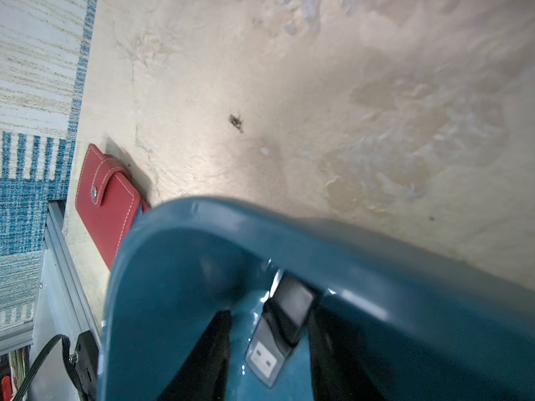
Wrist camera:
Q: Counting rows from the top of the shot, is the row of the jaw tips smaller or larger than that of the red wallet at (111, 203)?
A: Larger
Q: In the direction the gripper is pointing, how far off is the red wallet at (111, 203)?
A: Approximately 0.099 m
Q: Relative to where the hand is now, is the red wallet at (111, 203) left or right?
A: Left
